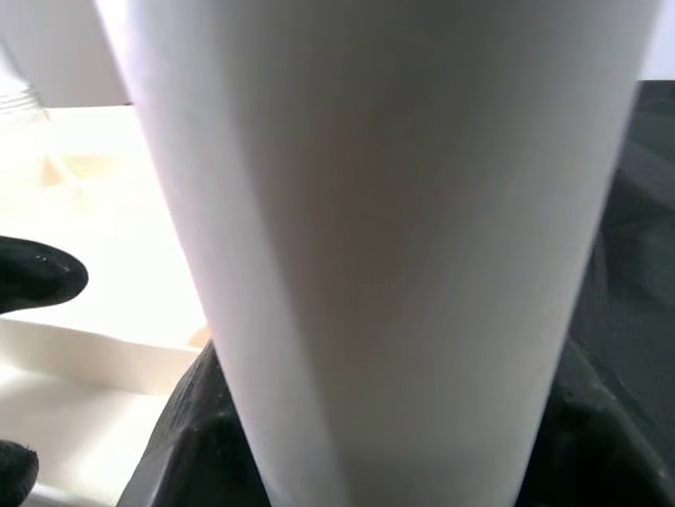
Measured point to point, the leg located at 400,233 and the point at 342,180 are 0.9 cm apart.
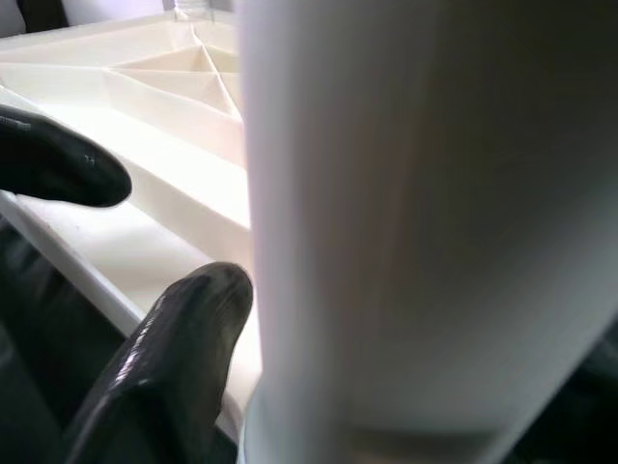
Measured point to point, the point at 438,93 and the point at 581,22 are 3.2 cm apart.
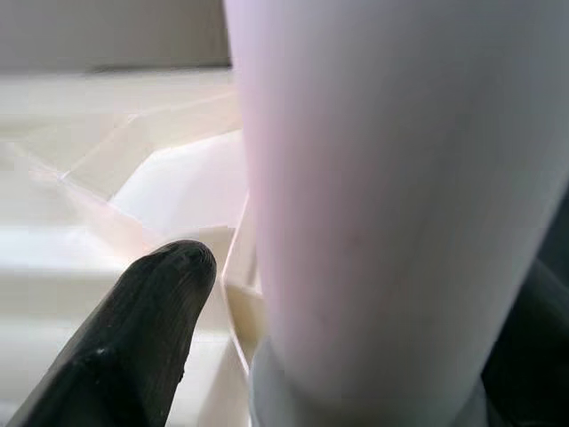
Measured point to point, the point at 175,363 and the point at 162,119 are 23.0 cm apart.
